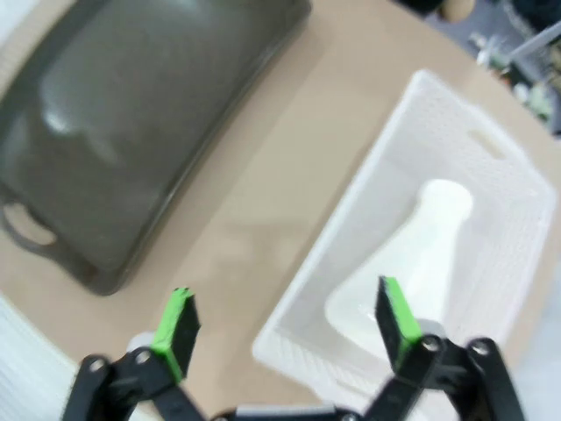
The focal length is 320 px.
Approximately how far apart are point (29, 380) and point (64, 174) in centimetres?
26.8

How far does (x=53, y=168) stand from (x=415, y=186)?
0.406m

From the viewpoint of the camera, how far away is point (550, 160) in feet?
1.146

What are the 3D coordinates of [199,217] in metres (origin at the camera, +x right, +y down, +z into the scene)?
(-0.081, -0.001, 0.305)

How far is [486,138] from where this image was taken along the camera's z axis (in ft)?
0.888

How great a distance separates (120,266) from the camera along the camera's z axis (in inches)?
11.56

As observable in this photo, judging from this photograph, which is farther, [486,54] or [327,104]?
[486,54]

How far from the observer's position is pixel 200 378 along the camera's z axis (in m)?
0.296

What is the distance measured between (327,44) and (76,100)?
300mm

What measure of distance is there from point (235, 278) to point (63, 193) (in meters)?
0.214

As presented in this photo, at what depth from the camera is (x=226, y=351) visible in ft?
0.983

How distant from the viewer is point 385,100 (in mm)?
330

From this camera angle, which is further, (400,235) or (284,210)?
(284,210)

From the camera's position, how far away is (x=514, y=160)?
0.879 ft

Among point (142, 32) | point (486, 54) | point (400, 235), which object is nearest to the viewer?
point (400, 235)

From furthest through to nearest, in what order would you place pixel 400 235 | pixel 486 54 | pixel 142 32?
pixel 486 54, pixel 142 32, pixel 400 235

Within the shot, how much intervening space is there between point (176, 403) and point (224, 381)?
23.9 centimetres

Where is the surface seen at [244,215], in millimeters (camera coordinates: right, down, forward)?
(-37, -3, 309)

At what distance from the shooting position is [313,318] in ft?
1.000

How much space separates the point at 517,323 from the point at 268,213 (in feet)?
1.171

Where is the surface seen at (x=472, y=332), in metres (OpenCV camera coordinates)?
(0.203, 0.121, 0.280)

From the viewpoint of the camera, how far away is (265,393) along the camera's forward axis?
0.299 meters

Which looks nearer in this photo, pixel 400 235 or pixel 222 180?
pixel 400 235
